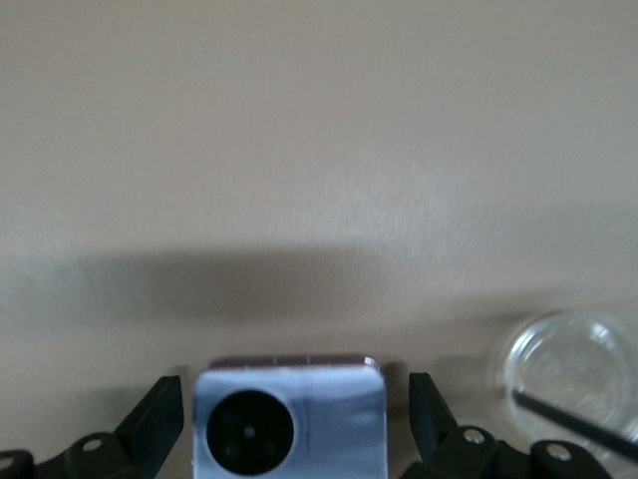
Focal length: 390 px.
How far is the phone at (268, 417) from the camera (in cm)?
14.8
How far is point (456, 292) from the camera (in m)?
0.165
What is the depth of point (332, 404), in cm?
14.7
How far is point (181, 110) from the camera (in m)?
0.165
